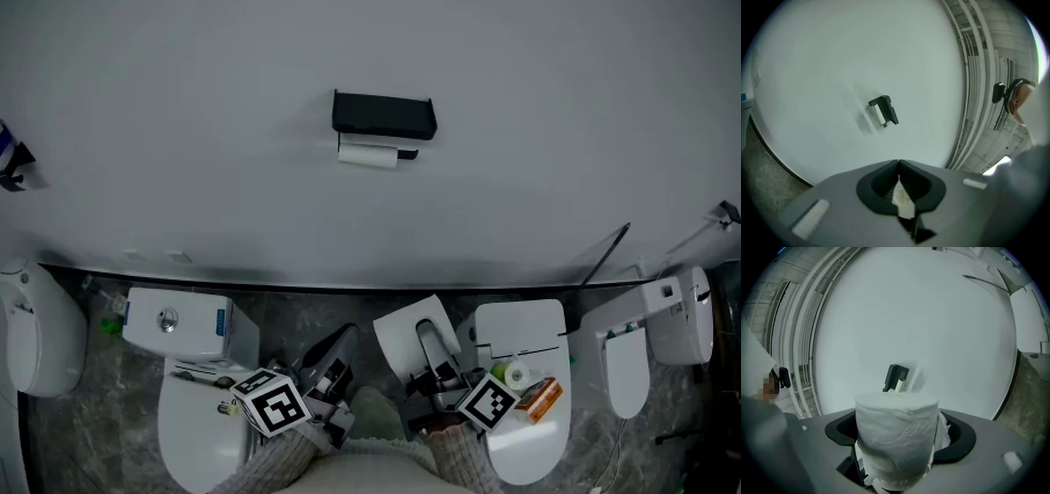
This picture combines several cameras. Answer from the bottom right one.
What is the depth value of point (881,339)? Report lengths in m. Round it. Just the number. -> 0.43
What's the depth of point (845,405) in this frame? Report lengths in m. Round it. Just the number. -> 0.65
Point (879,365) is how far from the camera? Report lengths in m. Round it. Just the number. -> 0.47
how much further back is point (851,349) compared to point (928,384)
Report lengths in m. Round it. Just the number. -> 0.07
